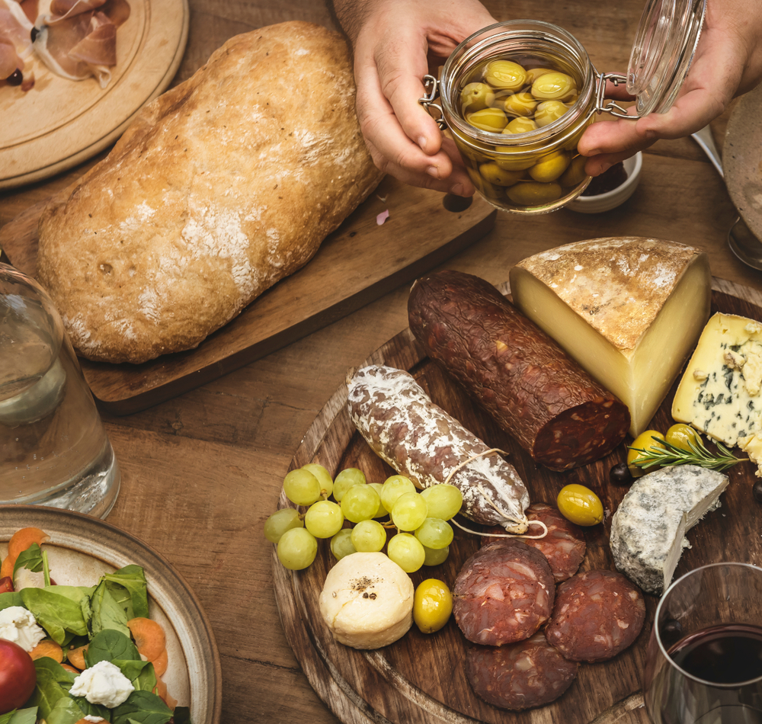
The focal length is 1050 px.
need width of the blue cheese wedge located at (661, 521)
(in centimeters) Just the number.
5.3
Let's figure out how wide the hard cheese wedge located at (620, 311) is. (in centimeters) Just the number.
13.5
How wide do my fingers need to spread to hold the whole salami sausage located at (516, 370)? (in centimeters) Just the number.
6.8
